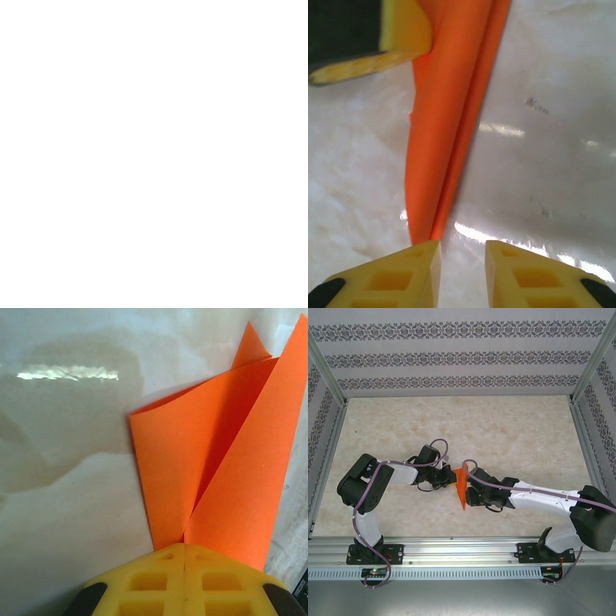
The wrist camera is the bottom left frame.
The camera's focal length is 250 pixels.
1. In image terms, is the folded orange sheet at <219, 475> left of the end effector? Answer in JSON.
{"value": false}
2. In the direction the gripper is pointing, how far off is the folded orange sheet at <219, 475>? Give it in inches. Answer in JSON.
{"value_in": 0.6}
